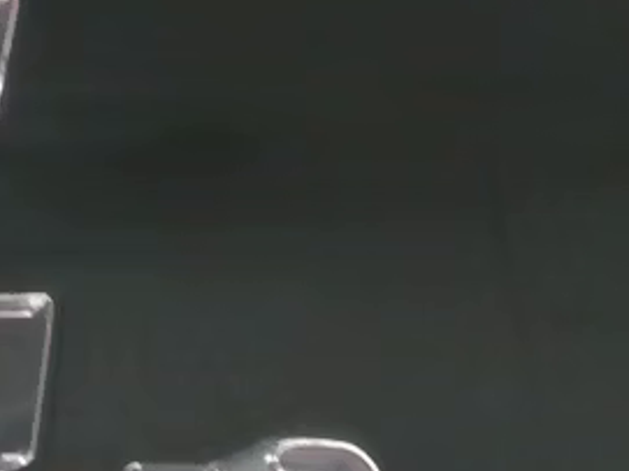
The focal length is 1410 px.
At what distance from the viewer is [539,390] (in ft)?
2.101

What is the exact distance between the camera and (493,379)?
0.644 meters

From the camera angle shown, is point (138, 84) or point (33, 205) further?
point (138, 84)

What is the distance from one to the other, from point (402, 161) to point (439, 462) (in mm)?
196

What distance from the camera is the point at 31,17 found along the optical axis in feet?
2.724

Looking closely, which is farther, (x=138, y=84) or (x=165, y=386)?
(x=138, y=84)

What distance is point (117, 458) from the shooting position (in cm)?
60.4

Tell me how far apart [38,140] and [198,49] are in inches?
4.59

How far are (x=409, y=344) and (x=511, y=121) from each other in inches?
7.06

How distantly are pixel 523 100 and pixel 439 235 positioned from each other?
12.5 cm

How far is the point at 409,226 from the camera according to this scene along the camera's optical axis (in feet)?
2.343

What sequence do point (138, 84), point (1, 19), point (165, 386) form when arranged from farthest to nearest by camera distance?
point (138, 84) > point (165, 386) > point (1, 19)

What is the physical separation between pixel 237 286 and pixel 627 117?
25.4 cm

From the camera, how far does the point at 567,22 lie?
852 mm

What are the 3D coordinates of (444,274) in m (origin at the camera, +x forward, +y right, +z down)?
(0.691, 0.063, 0.019)

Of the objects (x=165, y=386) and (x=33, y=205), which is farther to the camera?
(x=33, y=205)

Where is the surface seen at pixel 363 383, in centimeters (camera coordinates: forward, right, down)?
(63.8, 2.2, 6.6)

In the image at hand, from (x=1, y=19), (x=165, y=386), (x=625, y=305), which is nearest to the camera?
(x=1, y=19)

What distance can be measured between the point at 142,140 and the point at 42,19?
5.06 inches

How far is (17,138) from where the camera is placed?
752mm

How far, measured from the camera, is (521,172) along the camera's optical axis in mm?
747

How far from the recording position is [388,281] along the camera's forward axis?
68.5cm

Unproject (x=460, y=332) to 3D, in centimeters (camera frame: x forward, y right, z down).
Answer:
(66.4, 6.8, 4.5)
